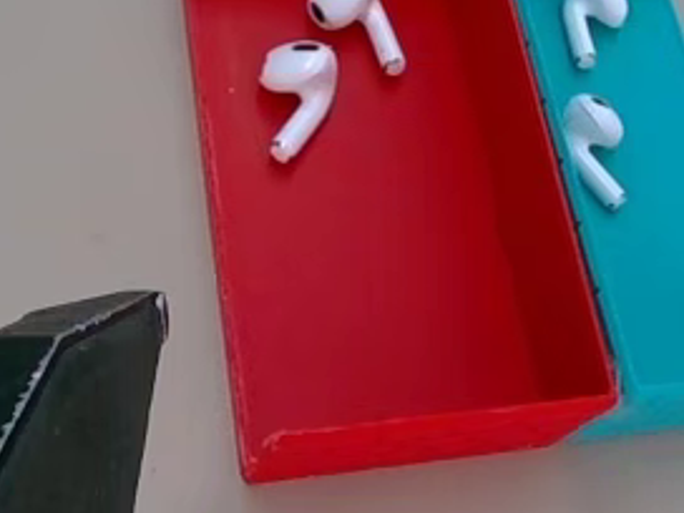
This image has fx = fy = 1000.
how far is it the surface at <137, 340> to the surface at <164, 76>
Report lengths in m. It's about 0.167m.
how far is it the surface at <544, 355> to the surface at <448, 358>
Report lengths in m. It's about 0.023m.
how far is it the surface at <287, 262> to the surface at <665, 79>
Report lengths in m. It's about 0.136m.
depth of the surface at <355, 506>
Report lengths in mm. 214mm, roughly.
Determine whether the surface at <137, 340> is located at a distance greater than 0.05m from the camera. Yep.
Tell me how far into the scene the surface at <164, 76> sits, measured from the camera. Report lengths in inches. About 10.0in from the camera.
